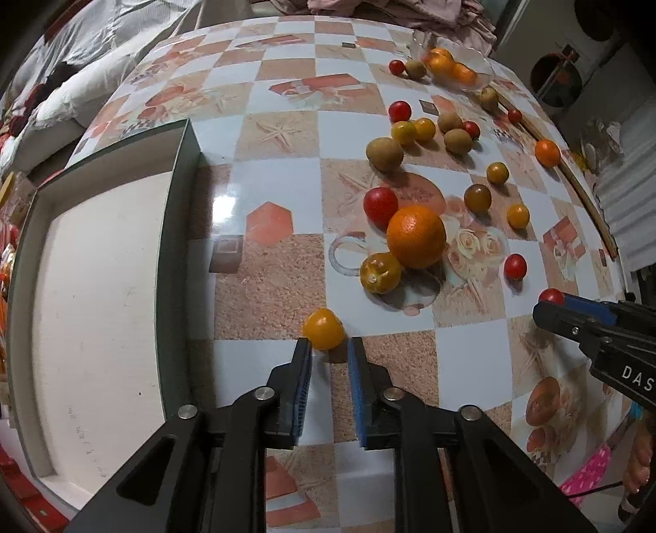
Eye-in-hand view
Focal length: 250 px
Query: distance camera the spot at 454,99
[a] 9 inches
[b] 25 inches
[c] 43 inches
[d] 15 inches
Result: [a]
Query: Which is at a greater distance from the camera, the big orange at 416,236 or the spot at 130,166?
[a] the big orange at 416,236
[b] the spot at 130,166
Result: [b]
Query: Need to know the nearer one: the small yellow tomato at 324,329 or the spot at 520,138.
[a] the small yellow tomato at 324,329
[b] the spot at 520,138
Result: [a]
Query: Compare the depth of the spot at 434,404 and the spot at 228,151; which is closer to the camera?
[a] the spot at 434,404
[b] the spot at 228,151
Result: [a]
Query: Is the spot at 362,211 further away from the camera than the spot at 488,137?
[a] No
[b] Yes
Result: [a]
Query: Work out how far the small yellow tomato at 324,329 is from the big orange at 416,236.
[a] 2 inches
[b] 3 inches
Result: [b]
